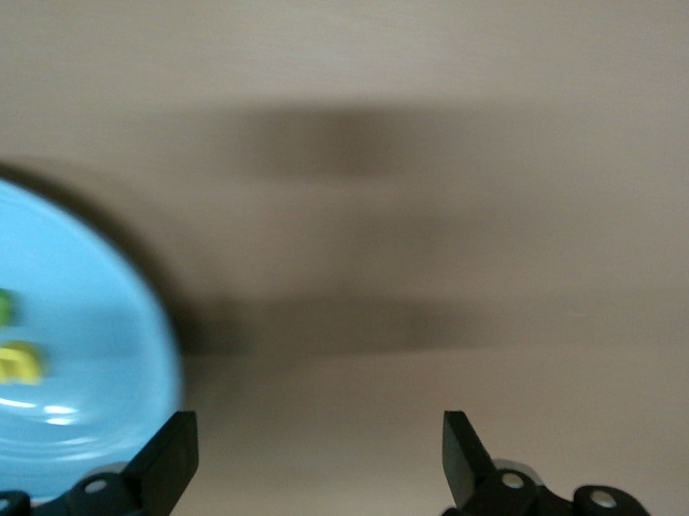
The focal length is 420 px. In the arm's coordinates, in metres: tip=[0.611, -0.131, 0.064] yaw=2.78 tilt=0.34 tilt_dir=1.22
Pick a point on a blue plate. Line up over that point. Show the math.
Blue plate: at (89, 362)
Spot straight below the gripper: (327, 326)
Offset right in the image ≈ -0.129 m
Offset up in the image ≈ -0.016 m
Image right, in the arm's axes = (cos(yaw), sin(yaw)) = (cos(2.78), sin(2.78)) = (-0.935, 0.354)
Image up, in the arm's axes = (-sin(yaw), cos(yaw)) = (-0.354, -0.935)
Move = offset right * image right + offset up * image up = -0.129 * (-0.935, 0.354) + (-0.016) * (-0.354, -0.935) = (0.126, -0.031) m
Target = tip + move = (0.611, -0.131) + (0.126, -0.031) = (0.737, -0.162) m
Length of the move = sqrt(0.126^2 + (-0.031)^2) = 0.130 m
Lined up before the move (within 0.02 m)? 0.130 >= 0.02, so no
